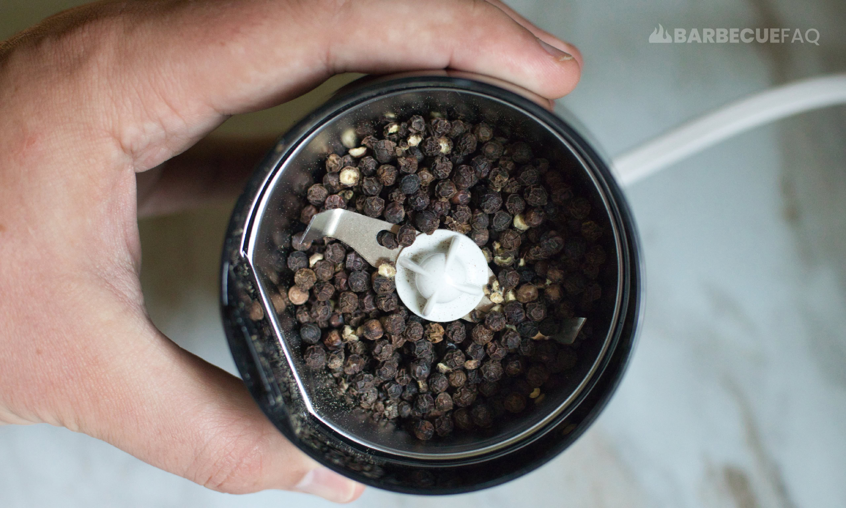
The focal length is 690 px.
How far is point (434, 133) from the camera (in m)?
0.155
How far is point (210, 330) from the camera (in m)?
0.218
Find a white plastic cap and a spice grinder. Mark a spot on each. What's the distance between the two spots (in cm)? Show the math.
White plastic cap: pixel (442, 275), depth: about 14.9 cm
Spice grinder: pixel (421, 284), depth: about 15.2 cm
Gap in the image plane: about 0.5 cm
Depth gap = 15.2 - 14.9 = 0.3 cm
Straight-line distance = sqrt(gap in the image plane^2 + depth gap^2) = sqrt(0.5^2 + 0.3^2) = 0.6 cm
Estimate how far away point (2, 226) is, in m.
0.146
